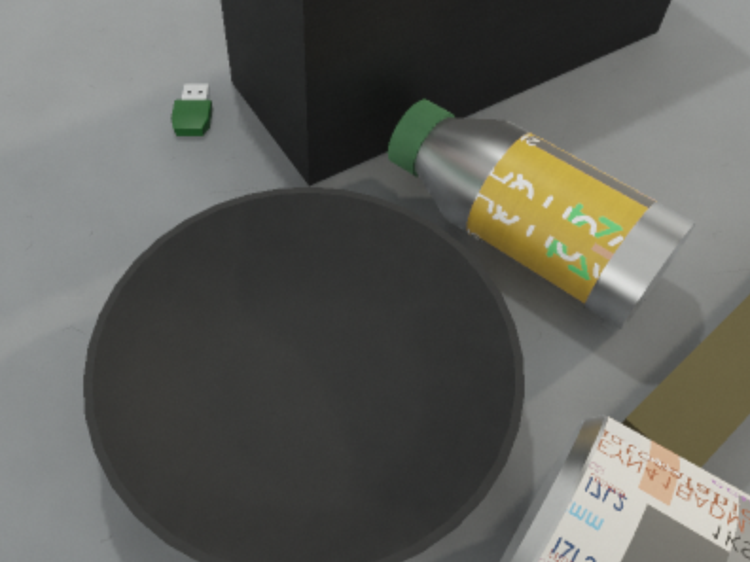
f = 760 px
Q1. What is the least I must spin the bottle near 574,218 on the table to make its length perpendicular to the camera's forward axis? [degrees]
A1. 39

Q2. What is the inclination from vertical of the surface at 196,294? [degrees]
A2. 50

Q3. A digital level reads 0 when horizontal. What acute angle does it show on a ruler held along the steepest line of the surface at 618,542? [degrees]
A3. 10

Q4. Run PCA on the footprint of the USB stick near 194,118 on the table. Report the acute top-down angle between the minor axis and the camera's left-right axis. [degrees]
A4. 5

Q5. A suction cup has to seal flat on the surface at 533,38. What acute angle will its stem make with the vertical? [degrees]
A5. 90

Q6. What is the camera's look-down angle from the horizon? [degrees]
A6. 56

